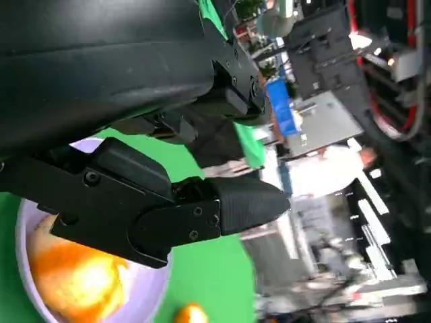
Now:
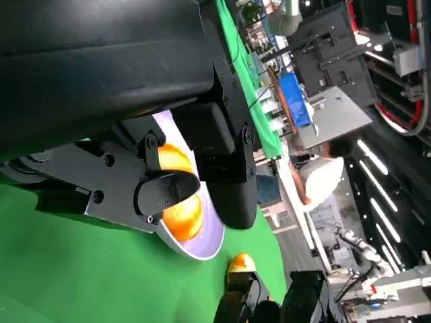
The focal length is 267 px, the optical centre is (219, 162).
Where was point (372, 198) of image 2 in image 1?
[362, 200]
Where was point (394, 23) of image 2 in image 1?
[393, 27]
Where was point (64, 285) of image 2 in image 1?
out of view
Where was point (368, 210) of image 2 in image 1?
[357, 211]
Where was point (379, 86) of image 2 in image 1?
[376, 89]
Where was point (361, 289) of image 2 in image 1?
[342, 296]
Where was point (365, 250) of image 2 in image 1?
[349, 258]
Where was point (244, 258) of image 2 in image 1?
[192, 312]
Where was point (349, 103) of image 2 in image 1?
[340, 109]
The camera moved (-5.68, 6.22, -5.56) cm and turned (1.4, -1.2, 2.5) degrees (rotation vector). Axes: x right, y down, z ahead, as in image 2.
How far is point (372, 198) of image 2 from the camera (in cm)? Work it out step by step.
In image 1: (362, 200)
Lens distortion: small
Corrected for the turn = (362, 200) rotated by (-1.4, 1.2, -2.5) degrees = (371, 201)
Parallax in y = 201 - 198 = 3 px, too small to triangulate
Depth by eye ≈ 548.4 cm
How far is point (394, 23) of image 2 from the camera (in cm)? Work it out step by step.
In image 1: (393, 27)
Lens distortion: small
Corrected for the turn = (393, 27) rotated by (-1.4, 1.2, -2.5) degrees = (393, 26)
Parallax in y = 26 - 23 = 3 px, too small to triangulate
Depth by eye ≈ 466.2 cm
